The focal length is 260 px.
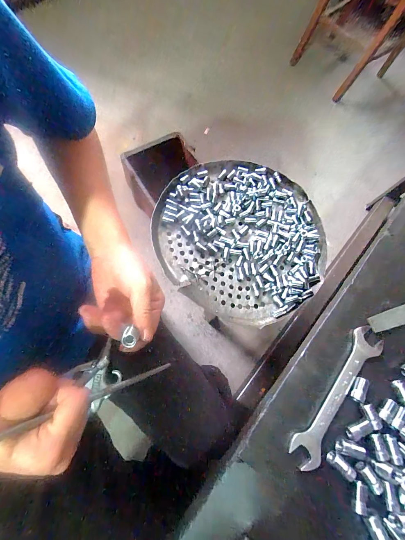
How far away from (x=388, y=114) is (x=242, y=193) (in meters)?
1.480

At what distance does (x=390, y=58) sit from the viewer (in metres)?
1.424

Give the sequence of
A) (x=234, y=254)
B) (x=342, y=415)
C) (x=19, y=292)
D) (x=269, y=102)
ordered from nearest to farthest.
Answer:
(x=19, y=292) < (x=342, y=415) < (x=234, y=254) < (x=269, y=102)

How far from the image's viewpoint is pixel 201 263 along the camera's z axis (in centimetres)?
55.0

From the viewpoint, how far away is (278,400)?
0.971 ft

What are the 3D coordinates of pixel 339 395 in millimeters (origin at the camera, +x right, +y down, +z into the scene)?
(158, 145, 295)

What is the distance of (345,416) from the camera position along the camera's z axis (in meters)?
0.286

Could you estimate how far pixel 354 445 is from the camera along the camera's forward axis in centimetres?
27.4

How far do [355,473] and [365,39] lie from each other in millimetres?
1759

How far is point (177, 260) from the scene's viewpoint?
535 millimetres

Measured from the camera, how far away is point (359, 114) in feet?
4.714

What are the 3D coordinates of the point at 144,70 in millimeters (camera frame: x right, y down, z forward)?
(-237, -816, 1046)

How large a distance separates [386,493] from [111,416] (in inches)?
13.77

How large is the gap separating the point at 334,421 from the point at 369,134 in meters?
1.699

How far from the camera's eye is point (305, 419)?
11.30 inches

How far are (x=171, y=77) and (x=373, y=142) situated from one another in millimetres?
1206

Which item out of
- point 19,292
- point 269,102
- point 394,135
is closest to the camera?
point 19,292

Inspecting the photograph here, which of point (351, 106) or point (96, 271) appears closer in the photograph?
point (96, 271)

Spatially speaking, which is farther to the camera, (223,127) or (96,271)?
(223,127)

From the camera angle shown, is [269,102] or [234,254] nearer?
[234,254]

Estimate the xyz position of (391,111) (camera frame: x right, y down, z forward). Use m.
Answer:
(1.080, -0.905, 1.464)

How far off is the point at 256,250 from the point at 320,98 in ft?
4.200

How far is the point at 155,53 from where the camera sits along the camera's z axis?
99.9 cm
